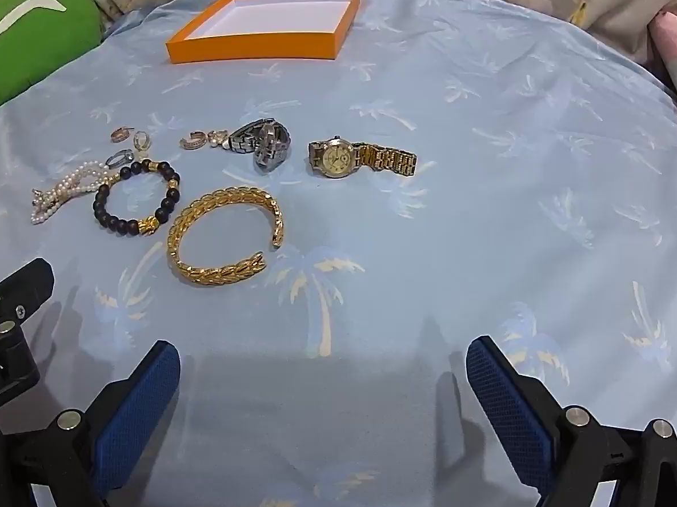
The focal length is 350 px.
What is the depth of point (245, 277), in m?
0.154
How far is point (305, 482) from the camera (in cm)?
9.8
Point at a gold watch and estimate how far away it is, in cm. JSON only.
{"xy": [337, 156], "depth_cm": 19.7}
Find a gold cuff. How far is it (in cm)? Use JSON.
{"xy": [235, 195], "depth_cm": 18.7}
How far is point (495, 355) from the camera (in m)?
0.095
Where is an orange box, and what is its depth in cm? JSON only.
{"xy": [270, 20], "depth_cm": 42.4}
